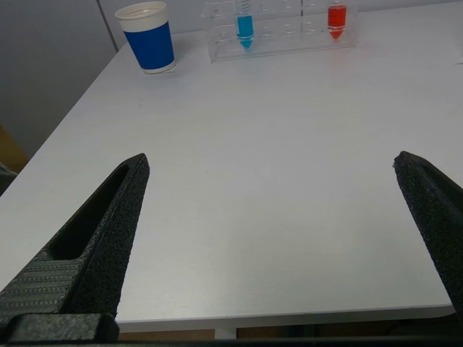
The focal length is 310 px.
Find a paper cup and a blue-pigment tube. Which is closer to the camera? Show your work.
Paper cup: at (143, 17), depth ~ 44.3 cm
Blue-pigment tube: at (244, 24), depth ~ 49.4 cm
Compare the depths: 44.3 < 49.4
Closer to the camera: paper cup
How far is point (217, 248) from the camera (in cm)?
24.8
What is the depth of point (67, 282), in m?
0.07
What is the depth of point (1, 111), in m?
0.88
